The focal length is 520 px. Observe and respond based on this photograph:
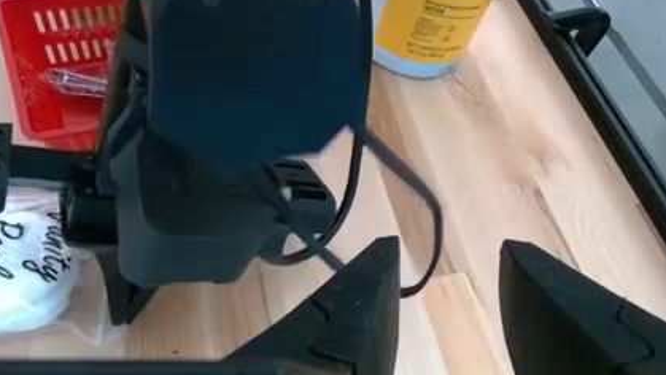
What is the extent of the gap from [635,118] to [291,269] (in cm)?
197.5

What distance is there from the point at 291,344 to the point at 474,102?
0.414 meters

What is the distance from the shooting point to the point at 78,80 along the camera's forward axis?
1.177ft

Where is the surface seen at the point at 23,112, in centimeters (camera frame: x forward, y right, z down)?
(29.5, -16.3, -4.1)

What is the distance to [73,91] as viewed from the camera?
1.183 feet

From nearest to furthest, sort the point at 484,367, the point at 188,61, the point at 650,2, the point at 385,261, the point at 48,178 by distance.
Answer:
the point at 385,261, the point at 188,61, the point at 48,178, the point at 484,367, the point at 650,2

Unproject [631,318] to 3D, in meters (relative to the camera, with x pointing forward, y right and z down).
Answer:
(0.065, 0.040, 0.018)

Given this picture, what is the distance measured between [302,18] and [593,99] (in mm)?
410

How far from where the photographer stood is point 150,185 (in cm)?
18.7

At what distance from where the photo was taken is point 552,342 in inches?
2.91

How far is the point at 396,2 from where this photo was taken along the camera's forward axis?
1.287 feet

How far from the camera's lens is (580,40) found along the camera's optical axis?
519mm

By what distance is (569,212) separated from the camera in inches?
15.67

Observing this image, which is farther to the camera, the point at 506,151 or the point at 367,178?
the point at 506,151

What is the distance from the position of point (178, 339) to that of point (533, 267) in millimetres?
256

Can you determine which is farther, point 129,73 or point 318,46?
point 129,73

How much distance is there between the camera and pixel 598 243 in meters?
0.385

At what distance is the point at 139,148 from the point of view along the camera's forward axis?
0.187 meters

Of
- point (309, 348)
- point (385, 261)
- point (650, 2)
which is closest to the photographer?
point (309, 348)

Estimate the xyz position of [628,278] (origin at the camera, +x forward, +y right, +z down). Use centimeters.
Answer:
(37.3, 22.8, 7.1)

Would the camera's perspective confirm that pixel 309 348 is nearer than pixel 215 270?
Yes

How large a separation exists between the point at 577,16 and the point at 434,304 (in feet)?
1.155

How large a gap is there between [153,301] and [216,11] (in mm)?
220
